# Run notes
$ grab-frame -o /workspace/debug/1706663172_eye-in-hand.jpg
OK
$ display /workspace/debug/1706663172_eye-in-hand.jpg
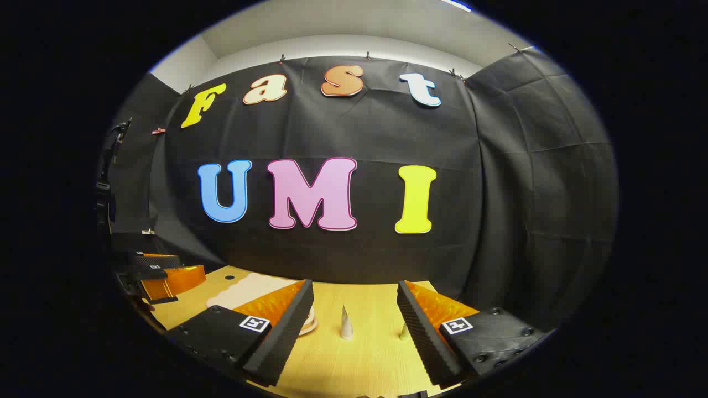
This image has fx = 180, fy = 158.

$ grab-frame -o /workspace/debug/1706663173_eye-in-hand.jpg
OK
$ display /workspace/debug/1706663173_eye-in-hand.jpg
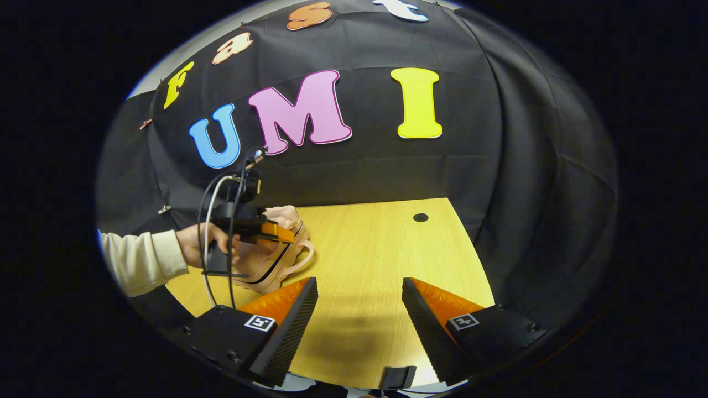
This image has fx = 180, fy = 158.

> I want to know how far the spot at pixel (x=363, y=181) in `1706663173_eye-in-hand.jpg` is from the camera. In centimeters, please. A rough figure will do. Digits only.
70
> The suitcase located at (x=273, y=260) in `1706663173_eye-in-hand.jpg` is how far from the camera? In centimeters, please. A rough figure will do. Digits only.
41
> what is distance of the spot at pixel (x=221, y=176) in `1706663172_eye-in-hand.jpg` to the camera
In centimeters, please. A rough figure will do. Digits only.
65
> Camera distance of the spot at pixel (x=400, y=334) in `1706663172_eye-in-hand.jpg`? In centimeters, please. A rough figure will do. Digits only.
37
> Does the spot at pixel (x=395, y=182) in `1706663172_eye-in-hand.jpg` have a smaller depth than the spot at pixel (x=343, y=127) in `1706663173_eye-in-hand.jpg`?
no
